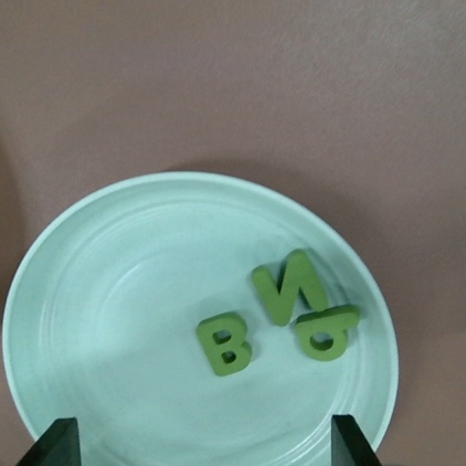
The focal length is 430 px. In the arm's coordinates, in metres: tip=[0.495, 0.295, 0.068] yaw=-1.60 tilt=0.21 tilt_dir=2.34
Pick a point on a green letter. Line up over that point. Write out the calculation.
Green letter: at (223, 331)
Spot straight below the gripper: (228, 351)
Error right in the picture ~ -0.004 m
Error up in the picture ~ 0.009 m
Picture right, in the arm's axes = (cos(yaw), sin(yaw)) = (cos(-1.60), sin(-1.60)) = (-0.029, -1.000)
Picture up, in the arm's axes = (-sin(yaw), cos(yaw)) = (1.000, -0.029)
Move = error right * picture right + error up * picture up = -0.004 * (-0.029, -1.000) + 0.009 * (1.000, -0.029) = (0.009, 0.004) m
Target = tip + move = (0.495, 0.295) + (0.009, 0.004) = (0.504, 0.299) m
Distance to move = sqrt(0.009**2 + 0.004**2) = 0.010 m
Lined up to begin with (within 0.02 m)? 0.010 < 0.02, so yes
